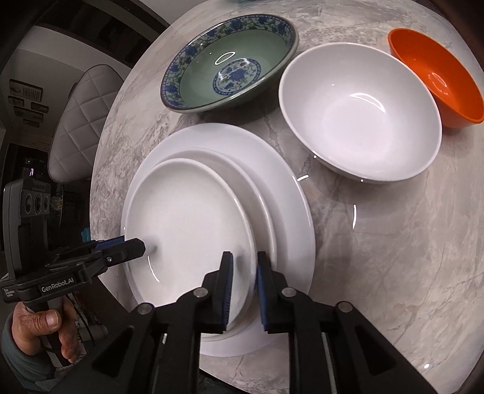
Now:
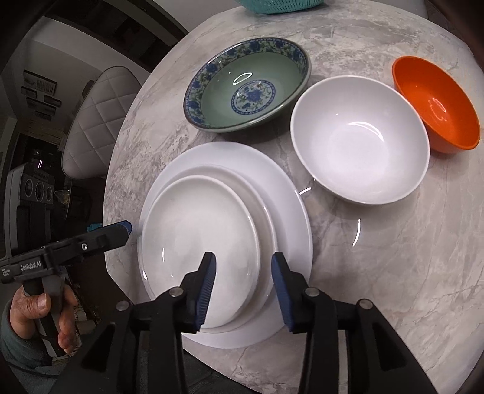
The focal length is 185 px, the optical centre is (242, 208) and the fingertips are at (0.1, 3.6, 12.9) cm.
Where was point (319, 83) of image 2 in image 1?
[309, 50]
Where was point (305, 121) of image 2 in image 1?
[297, 91]
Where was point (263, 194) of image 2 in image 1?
[255, 178]
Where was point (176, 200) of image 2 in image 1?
[155, 193]
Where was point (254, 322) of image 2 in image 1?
[252, 327]
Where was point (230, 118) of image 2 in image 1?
[211, 99]
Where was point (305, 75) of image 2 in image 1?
[292, 46]
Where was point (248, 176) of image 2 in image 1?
[236, 158]
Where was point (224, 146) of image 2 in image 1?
[207, 128]
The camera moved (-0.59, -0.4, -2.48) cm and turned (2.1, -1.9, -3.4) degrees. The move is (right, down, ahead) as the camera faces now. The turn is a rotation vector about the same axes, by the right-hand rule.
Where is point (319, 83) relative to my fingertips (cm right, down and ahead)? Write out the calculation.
Match in image 1: (309, 50)
Lens distortion: too large to triangulate
Depth ≈ 11.7 cm
Right of the camera ≈ 6.4 cm
Down from the camera ≈ -10.3 cm
Offset = (right, down, depth) - fingertips = (6.4, -10.3, 11.7) - (0.1, 3.6, 12.9) = (6.3, -13.9, -1.2) cm
Between the fingers? no
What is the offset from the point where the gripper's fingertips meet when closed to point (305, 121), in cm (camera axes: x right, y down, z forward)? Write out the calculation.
Match in image 1: (297, 91)
Lens distortion: too large to triangulate
Depth ≈ 13.5 cm
Right of the camera ≈ 5.3 cm
Down from the camera ≈ -7.2 cm
Offset = (right, down, depth) - fingertips = (5.3, -7.2, 13.5) - (0.1, 3.6, 12.9) = (5.2, -10.8, 0.6) cm
Between the fingers? no
